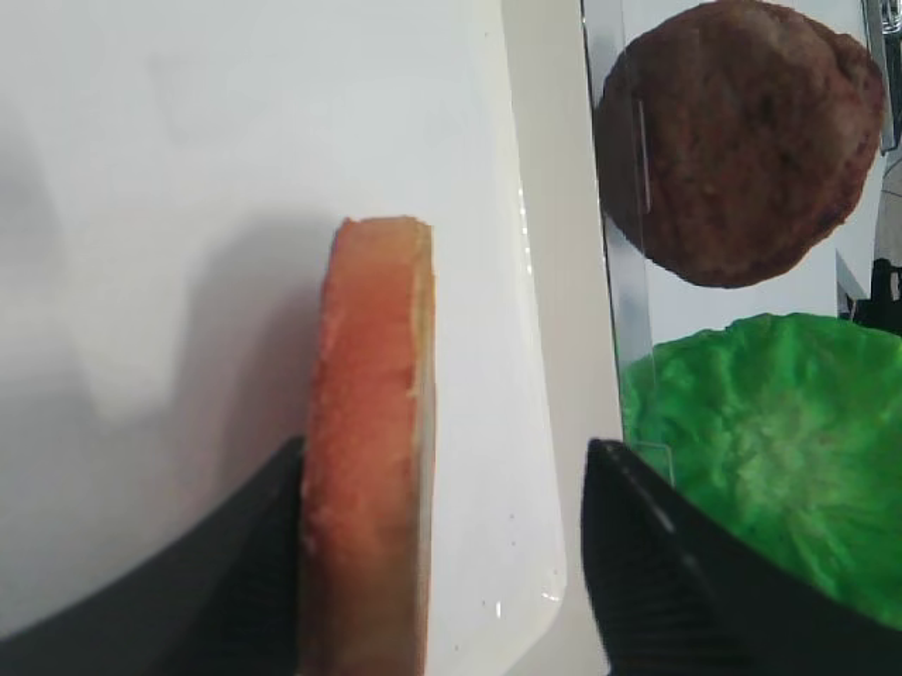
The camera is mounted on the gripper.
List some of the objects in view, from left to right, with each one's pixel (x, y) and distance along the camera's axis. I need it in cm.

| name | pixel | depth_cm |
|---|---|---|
| white tray | [181, 176] | 13.9 |
| brown meat patty | [734, 137] | 20.7 |

